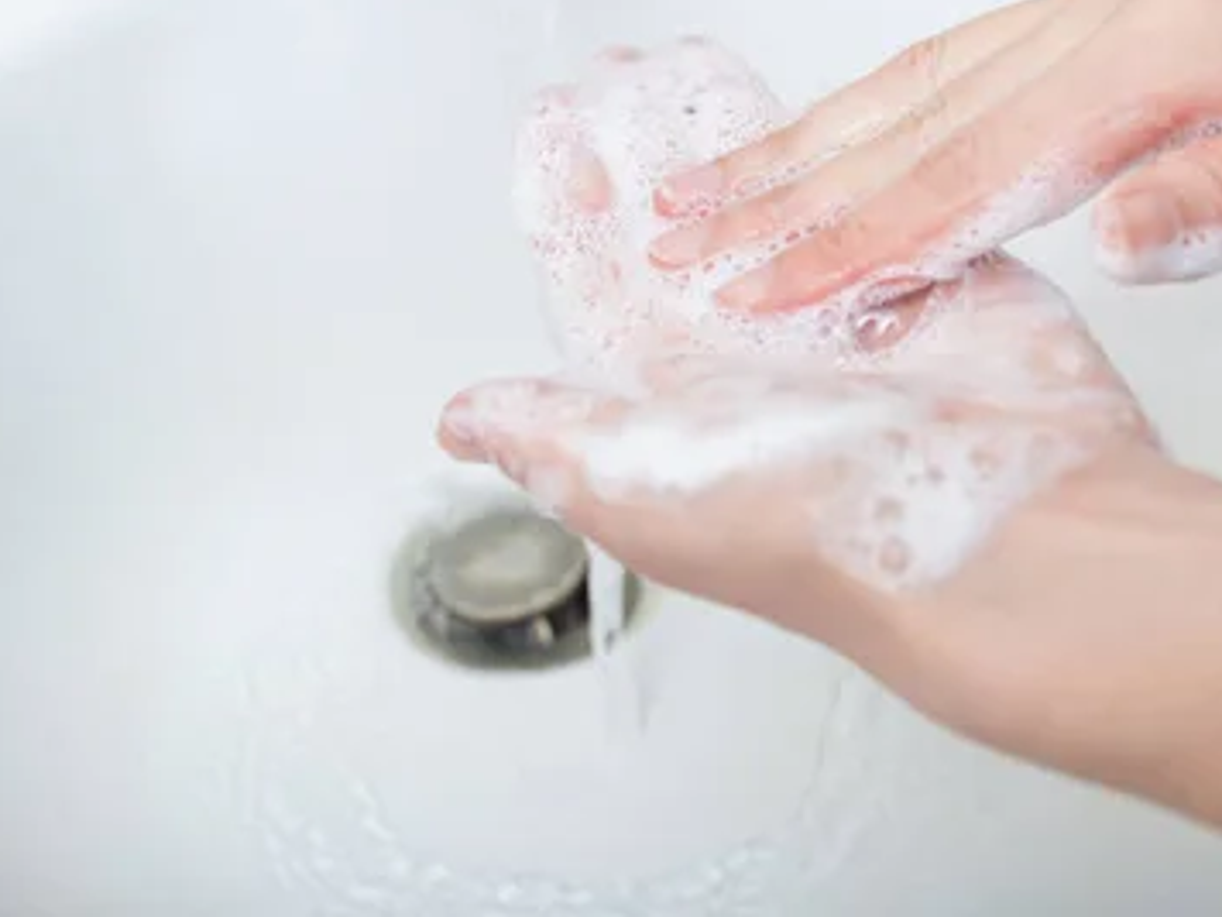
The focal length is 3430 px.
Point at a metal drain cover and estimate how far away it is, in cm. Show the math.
Location: (499, 592)
Endpoints: (396, 578), (640, 606)
Apparent size = sqrt((640 - 396)^2 + (606 - 578)^2) = 246 px
True size: about 4.5 cm
Distance from the camera = focal length * true size / apparent size = 3430 * 4.5 / 246 = 62.7 cm
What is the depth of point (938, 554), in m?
0.448
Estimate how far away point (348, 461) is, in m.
0.642
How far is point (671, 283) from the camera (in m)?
0.537
